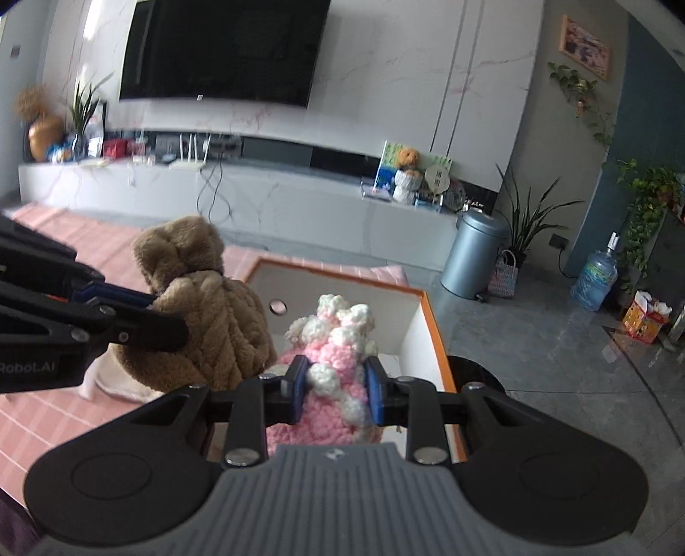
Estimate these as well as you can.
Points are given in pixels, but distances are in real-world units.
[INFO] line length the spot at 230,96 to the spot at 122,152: 0.9 metres.
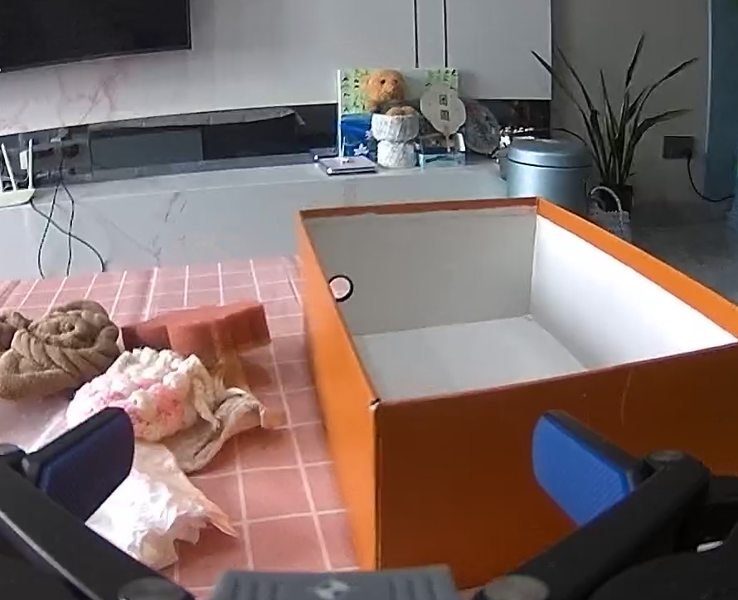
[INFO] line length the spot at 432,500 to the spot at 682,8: 2.4 metres.
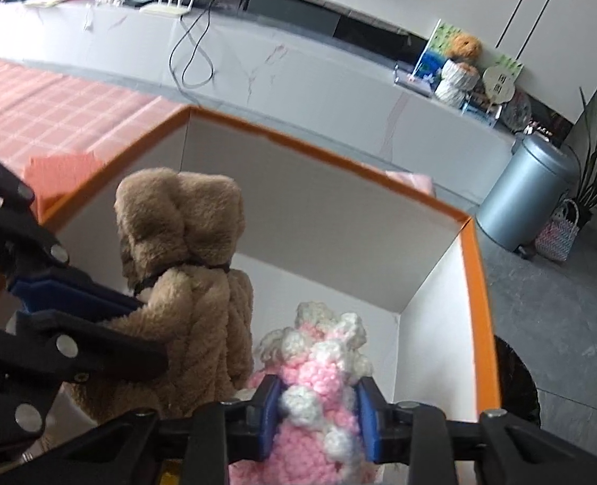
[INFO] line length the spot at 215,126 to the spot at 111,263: 0.1 metres.
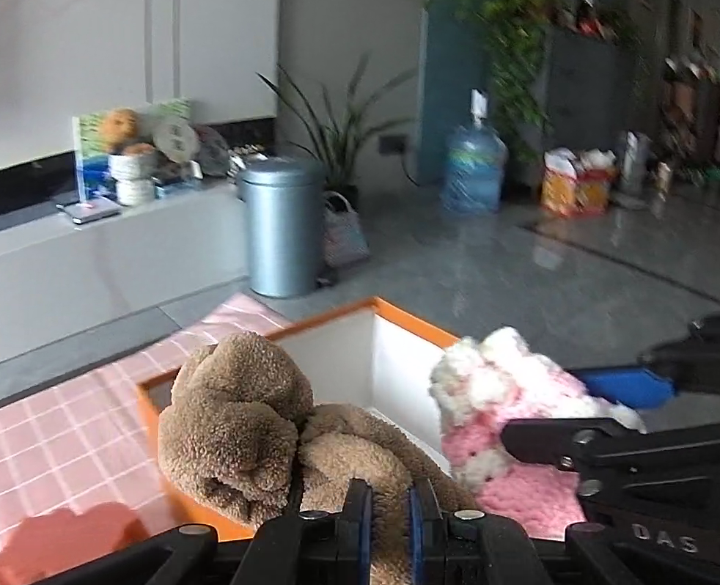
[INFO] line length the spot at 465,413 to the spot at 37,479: 0.4 metres.
